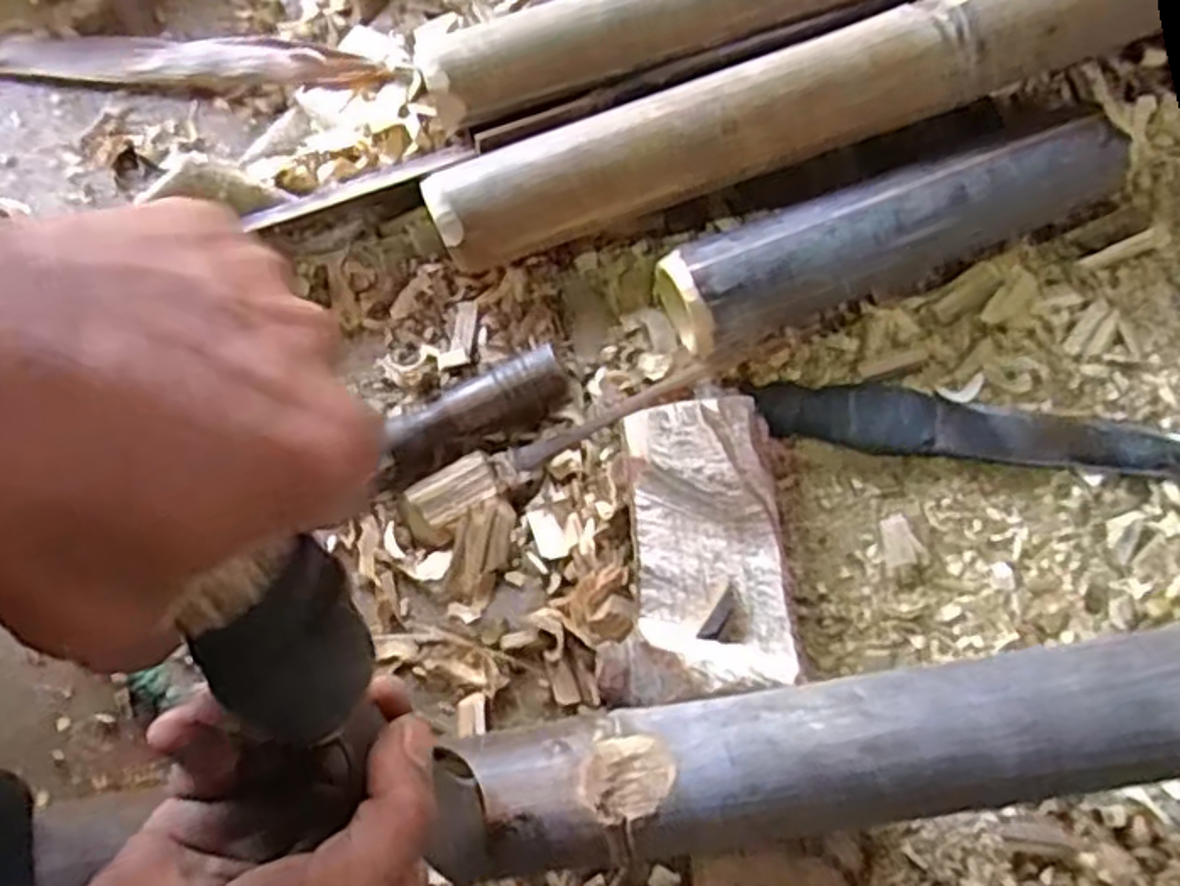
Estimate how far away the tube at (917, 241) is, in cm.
50.3
